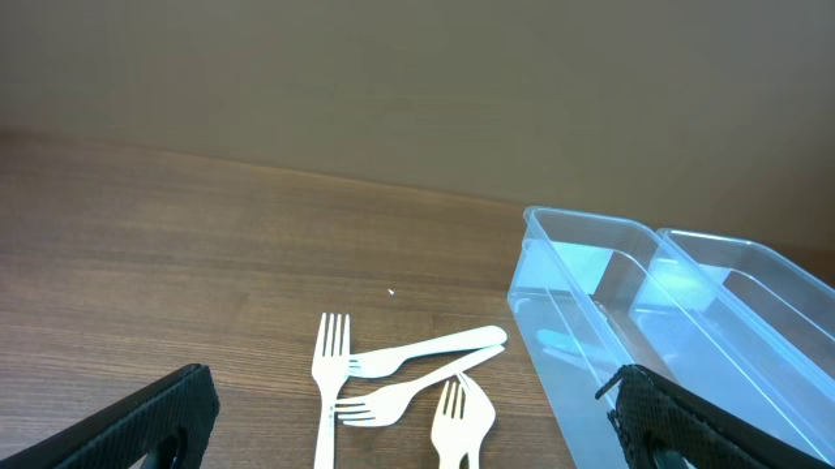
Is the thin white utensil seen at (375,364) less than 12 cm from the gripper's fingertips?
=> no
What distance is the white fork seen at (332,352) from the robot's fingertips? [centimeters] Leave out the unit.
=> 24.7
